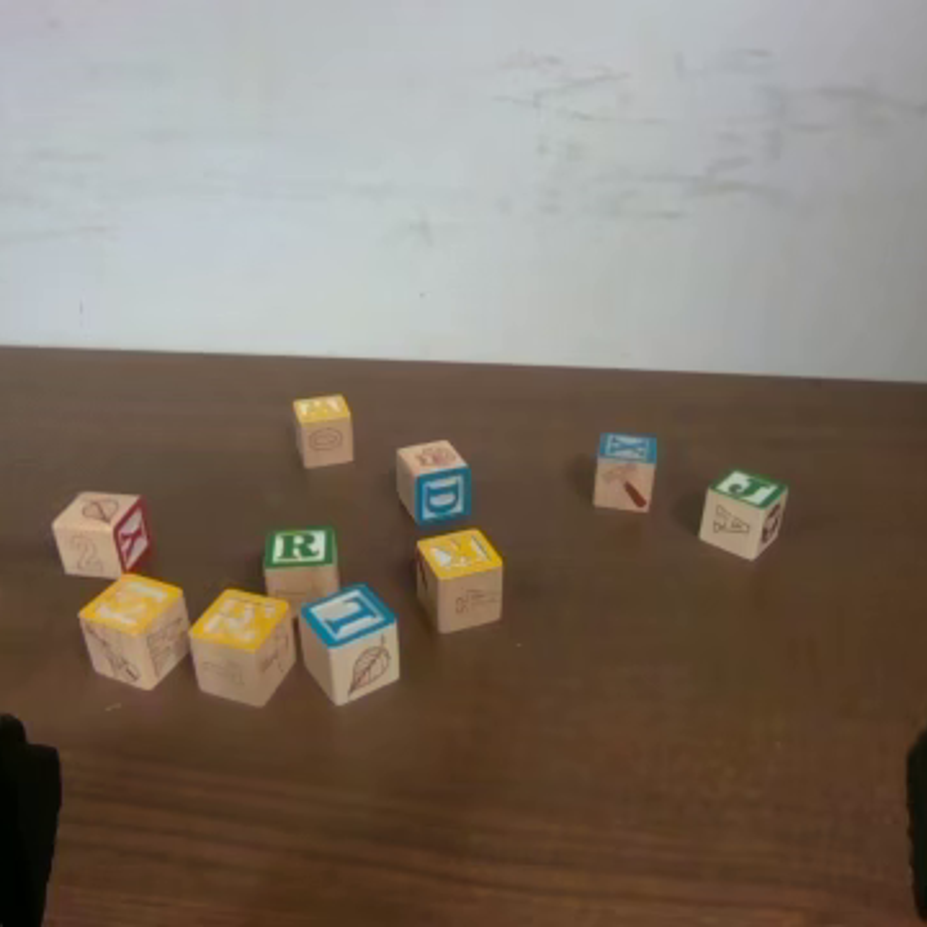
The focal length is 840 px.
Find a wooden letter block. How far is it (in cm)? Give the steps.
Location: (240, 632)
Edges: (191, 632), (295, 661)
Span in pixels = √((295 - 191)² + (661 - 632)²) = 108 px
Real span ≈ 4.4 cm
Distance = focal length · real span / span in pixels = 840 · 4.4 / 108 = 34.2 cm
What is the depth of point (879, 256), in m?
0.585
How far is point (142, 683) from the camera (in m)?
0.341
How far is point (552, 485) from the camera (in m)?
0.490
